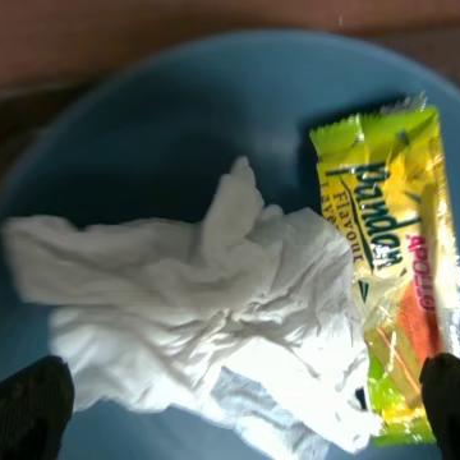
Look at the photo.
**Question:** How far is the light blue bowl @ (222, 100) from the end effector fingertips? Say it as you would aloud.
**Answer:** ten centimetres

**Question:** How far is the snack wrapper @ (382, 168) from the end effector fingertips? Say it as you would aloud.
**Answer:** ten centimetres

